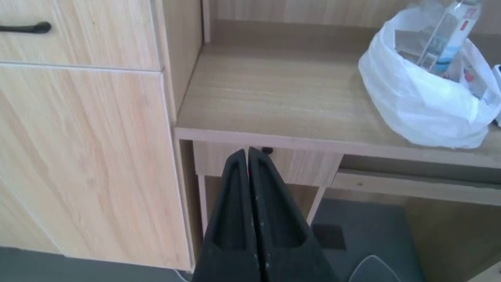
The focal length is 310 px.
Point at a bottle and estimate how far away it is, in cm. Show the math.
Pixel: (462, 14)
Opposite edges: (438, 25), (464, 41)
Apparent span = √((464 - 438)² + (41 - 25)²) = 31 px
Actual span ≈ 5.3 cm
Depth = focal length · actual span / apparent span = 310 · 5.3 / 31 = 53.0 cm
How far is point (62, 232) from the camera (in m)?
0.802
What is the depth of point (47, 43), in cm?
41.7
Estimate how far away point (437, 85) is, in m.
0.438
